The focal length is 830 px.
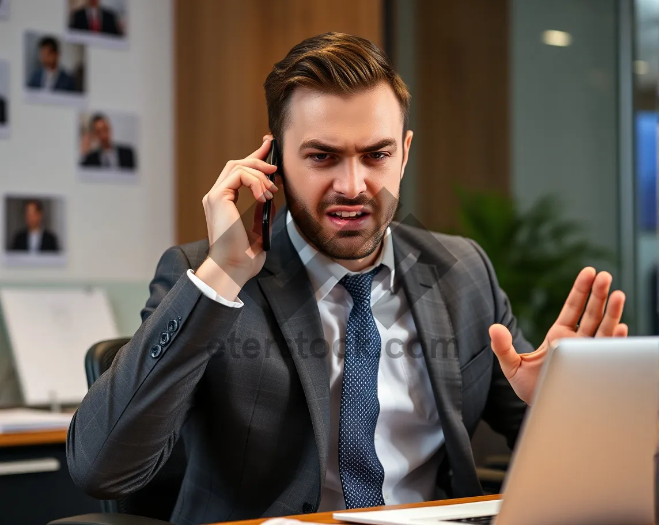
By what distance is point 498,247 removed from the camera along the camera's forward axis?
3227 mm

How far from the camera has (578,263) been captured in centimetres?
299

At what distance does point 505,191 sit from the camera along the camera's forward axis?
3.23m

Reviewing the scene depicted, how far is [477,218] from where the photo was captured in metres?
3.21

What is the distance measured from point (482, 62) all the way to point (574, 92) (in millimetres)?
431

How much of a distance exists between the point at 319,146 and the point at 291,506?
612 millimetres

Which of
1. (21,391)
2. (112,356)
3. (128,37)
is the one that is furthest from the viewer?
(128,37)

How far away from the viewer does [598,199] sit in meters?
2.95

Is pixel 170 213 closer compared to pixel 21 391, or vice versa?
pixel 21 391

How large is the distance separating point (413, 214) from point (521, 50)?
30.8 inches

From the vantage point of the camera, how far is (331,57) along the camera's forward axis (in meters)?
1.49

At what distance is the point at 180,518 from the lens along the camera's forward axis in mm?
1467

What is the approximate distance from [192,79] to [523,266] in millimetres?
1466

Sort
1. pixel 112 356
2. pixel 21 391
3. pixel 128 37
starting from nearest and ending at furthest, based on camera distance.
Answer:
pixel 112 356 < pixel 21 391 < pixel 128 37

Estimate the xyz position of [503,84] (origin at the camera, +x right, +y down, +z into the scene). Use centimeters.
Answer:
(67, -69, 321)

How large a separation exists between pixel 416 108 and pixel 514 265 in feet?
2.69

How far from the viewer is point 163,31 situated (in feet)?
10.6

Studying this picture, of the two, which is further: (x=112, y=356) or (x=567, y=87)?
(x=567, y=87)

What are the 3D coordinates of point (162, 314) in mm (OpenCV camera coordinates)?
(-252, 79, 1254)

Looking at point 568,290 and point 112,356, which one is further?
point 568,290

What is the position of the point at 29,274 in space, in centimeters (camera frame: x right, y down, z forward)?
(-105, 4, 290)

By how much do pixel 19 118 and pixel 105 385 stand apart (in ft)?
6.32

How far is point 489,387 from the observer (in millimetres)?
1686
